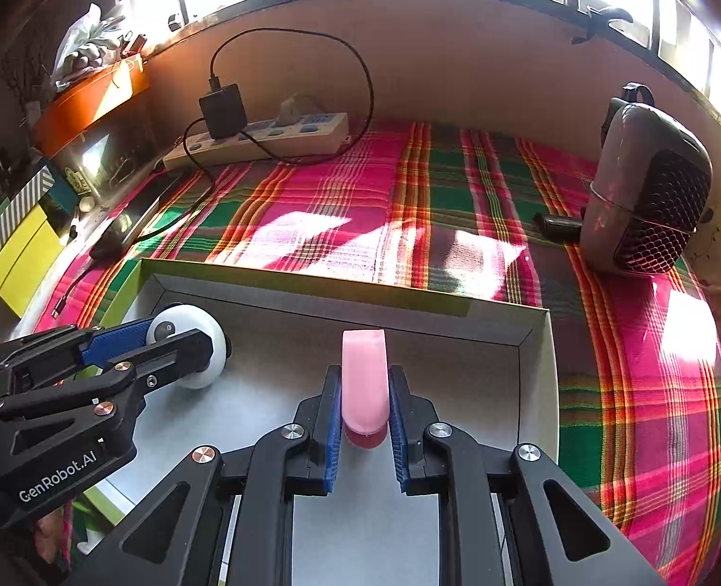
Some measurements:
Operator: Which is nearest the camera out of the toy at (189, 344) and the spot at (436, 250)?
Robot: The toy at (189, 344)
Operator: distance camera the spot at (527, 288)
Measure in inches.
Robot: About 6 in
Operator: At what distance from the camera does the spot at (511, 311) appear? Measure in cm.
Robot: About 12 cm
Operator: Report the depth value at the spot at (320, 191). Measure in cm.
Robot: About 24 cm
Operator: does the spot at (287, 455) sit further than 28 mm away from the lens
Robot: Yep
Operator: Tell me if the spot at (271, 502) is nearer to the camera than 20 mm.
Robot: Nope
